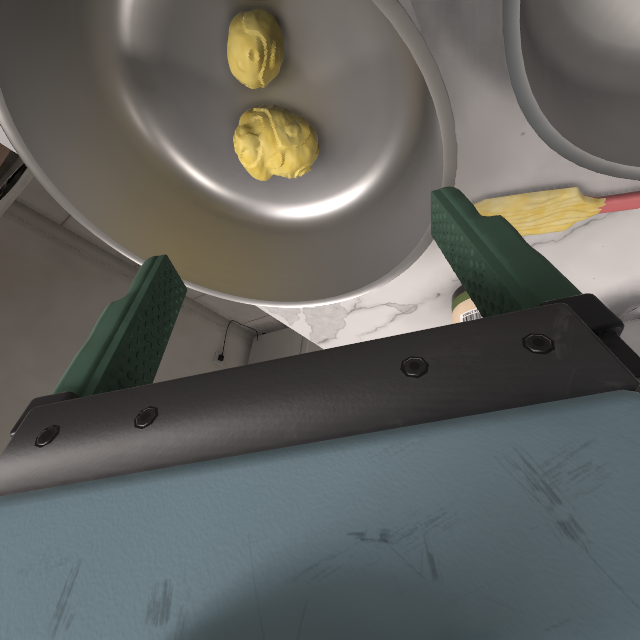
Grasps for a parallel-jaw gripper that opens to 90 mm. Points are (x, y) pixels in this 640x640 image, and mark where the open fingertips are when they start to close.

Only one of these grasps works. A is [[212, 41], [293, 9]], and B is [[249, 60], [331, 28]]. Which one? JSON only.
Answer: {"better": "A", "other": "finger_hits_object"}

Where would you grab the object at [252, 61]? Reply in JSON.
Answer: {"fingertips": [[213, 12], [297, 72]]}

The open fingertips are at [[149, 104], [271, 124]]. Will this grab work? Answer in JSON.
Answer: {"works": false, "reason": "finger_hits_object"}

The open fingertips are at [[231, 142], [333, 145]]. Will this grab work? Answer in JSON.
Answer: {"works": true}

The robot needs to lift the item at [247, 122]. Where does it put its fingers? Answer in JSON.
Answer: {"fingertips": [[230, 104], [319, 166]]}

